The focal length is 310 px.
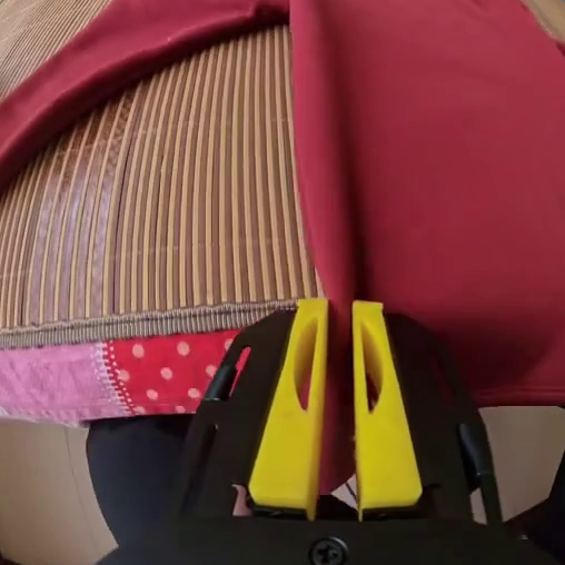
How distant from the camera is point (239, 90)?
25.2 cm

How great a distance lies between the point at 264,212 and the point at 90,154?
0.169 meters

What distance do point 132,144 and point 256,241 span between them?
0.143 meters

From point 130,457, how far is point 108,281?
0.134 m

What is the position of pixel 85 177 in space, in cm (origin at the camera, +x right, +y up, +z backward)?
(-16.7, 8.8, -23.3)

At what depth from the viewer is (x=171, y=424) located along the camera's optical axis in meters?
0.230

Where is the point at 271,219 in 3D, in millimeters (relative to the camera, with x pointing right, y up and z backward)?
(-8, 44, -218)

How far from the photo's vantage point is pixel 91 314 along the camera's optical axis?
0.203 meters

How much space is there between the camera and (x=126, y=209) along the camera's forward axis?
0.730 feet

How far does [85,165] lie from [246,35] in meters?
0.205

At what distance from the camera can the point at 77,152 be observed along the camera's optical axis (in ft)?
0.791

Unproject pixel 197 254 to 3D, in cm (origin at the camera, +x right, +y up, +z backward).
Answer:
(-5.8, 1.9, -21.1)

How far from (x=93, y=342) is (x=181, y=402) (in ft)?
0.248

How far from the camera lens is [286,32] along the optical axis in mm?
276

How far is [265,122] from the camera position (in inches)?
9.60

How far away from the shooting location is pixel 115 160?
0.773 ft

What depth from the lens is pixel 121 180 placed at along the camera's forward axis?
23.0 cm

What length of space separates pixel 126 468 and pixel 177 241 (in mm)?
179
